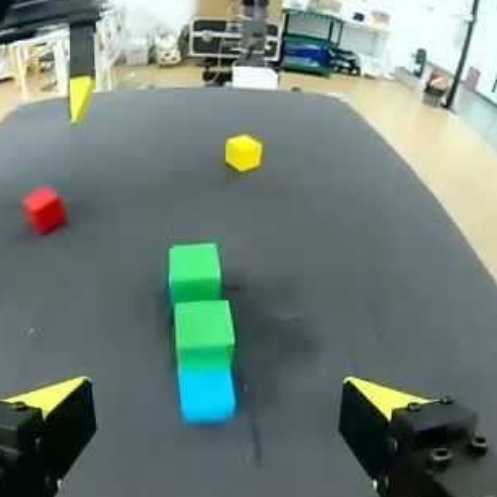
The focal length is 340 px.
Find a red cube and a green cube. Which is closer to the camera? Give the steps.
Red cube: at (44, 208), depth: about 29.0 cm
Green cube: at (203, 322), depth: about 18.1 cm
Comparison: 18.1 < 29.0
Closer to the camera: green cube
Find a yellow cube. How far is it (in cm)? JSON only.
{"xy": [242, 148], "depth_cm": 37.9}
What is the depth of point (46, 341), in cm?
22.5
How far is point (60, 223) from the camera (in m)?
0.314
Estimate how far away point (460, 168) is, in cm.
219.5
